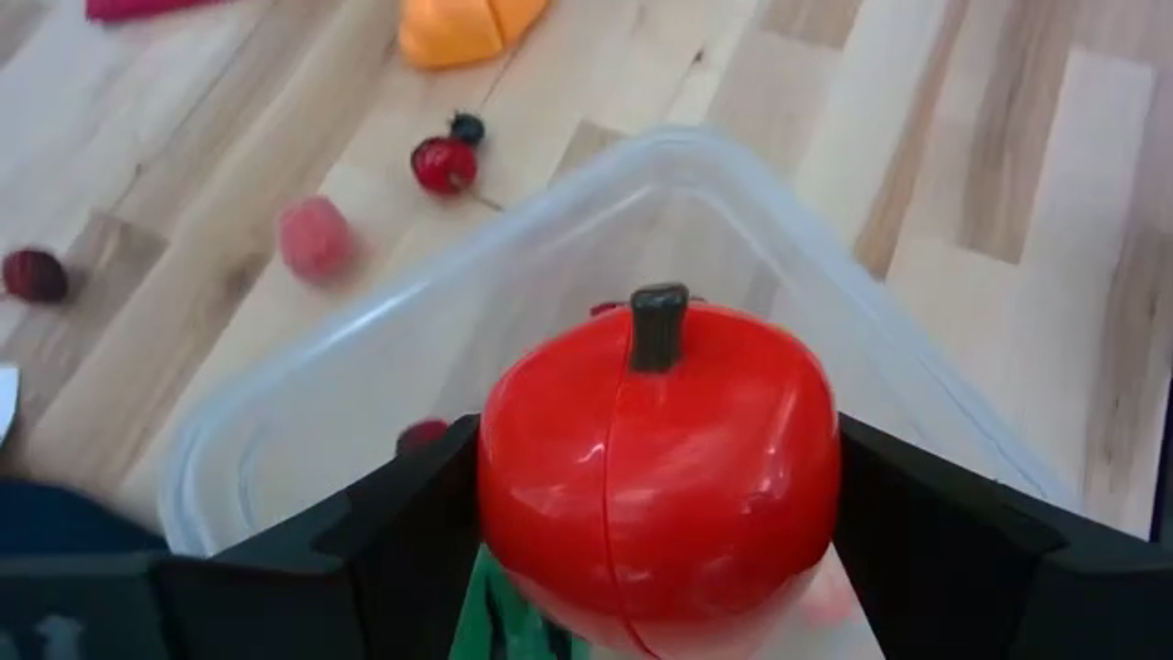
the red cherry at 442,156 aperture needed: 2.4 cm
the red cherry at 442,156 distance to camera: 22.2 cm
